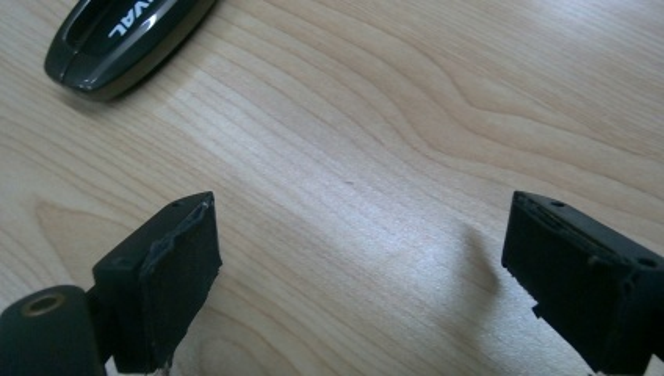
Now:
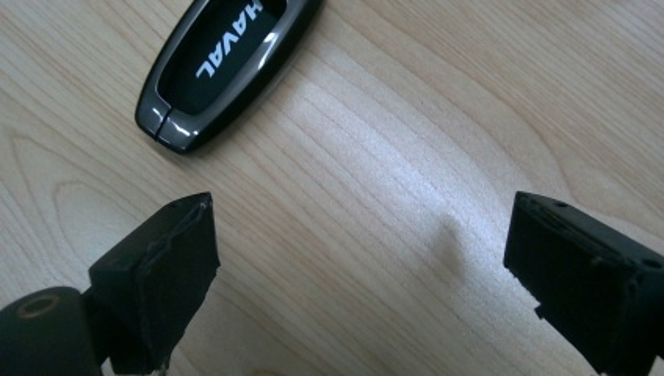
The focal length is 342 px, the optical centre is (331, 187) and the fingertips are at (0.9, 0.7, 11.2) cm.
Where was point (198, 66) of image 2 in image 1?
[110, 28]
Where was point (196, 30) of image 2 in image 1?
out of view
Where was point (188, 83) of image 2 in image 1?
[98, 40]
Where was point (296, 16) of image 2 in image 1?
out of view
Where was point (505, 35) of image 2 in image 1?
out of view
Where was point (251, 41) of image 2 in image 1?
[159, 4]
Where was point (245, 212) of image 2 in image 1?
[170, 156]
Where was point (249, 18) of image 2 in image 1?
out of view
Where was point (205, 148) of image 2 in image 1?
[115, 93]
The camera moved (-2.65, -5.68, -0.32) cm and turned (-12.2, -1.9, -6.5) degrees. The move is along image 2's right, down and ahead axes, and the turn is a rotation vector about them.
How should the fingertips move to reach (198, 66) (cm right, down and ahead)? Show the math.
Match in image 1: (110, 28)
Lens distortion: small
Without the rotation = (110, 28) rotated by (12.2, 1.9, 6.5) degrees = (121, -95)
Shift in y = -95 - 66 = -161 px
Pixels from centre = -95 - 187 = -282 px
Depth = (focal length * move down - pixels from centre * move ahead) / shift = (342 * (-5.68) - (-282) * (-0.32)) / (-161) = (-1942.56 - 90.24) / (-161) = -2032.8 / (-161) = 12.6 cm
Right of the camera = (x - centre x) * depth / focal length = (198 - 331) * 12.6 / 342 = -4.9 cm
Down from the camera = (y - centre y) * depth / focal length = (66 - 187) * 12.6 / 342 = -4.5 cm
Offset = (right, down, depth) - fingertips = (-4.9, -4.5, 12.6) - (0.9, 0.7, 11.2) = (-5.8, -5.2, 1.4) cm
Is that point where the fingertips would close? no
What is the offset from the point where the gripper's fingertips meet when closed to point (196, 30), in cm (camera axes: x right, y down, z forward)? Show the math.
Match in image 1: out of view, so can't triangulate
Depth by eye ≈ 12.3 cm
Right of the camera = (x - centre x) * depth / focal length = (196 - 331) * 12.3 / 342 = -4.9 cm
Down from the camera = (y - centre y) * depth / focal length = (30 - 187) * 12.3 / 342 = -5.6 cm
Offset = (right, down, depth) - fingertips = (-4.9, -5.6, 12.3) - (0.9, 0.7, 11.2) = (-5.8, -6.3, 1.1) cm
Is that point where the fingertips would close? no
